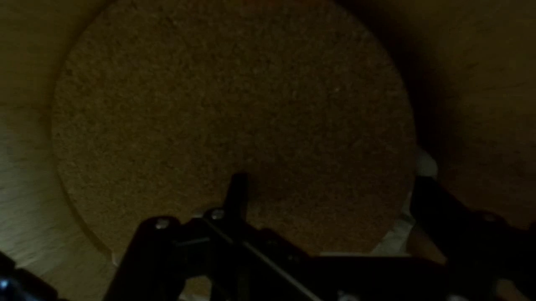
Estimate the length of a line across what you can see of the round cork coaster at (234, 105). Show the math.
Real span ≈ 17.9 cm
Opposite edges: (52, 130), (412, 122)
Span in the image = √((412 - 52)² + (130 - 122)²) = 360 px
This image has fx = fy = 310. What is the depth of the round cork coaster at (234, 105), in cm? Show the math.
Distance from the camera = focal length × real span / span in the image = 310 × 17.9 / 360 = 15.4 cm
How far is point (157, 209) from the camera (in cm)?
16.9
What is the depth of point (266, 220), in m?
0.167
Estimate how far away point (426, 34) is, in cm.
13.3
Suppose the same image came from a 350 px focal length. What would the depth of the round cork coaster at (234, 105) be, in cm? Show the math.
Distance from the camera = focal length × real span / span in the image = 350 × 17.9 / 360 = 17.4 cm
